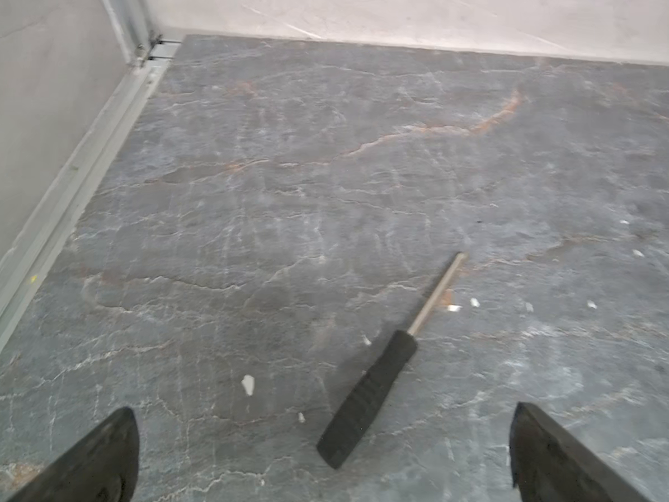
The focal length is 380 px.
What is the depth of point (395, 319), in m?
0.227
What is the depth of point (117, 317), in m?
0.231
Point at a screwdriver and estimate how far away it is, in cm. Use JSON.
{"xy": [358, 411], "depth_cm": 18.2}
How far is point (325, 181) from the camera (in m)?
0.291
